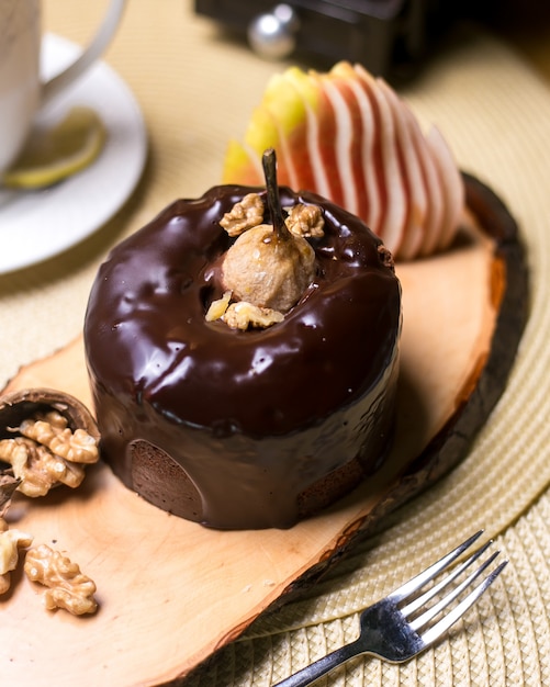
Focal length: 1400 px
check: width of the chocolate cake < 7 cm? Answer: No.
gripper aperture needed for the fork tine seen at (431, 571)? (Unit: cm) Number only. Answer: 0.3
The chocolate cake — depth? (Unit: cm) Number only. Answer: 39.7
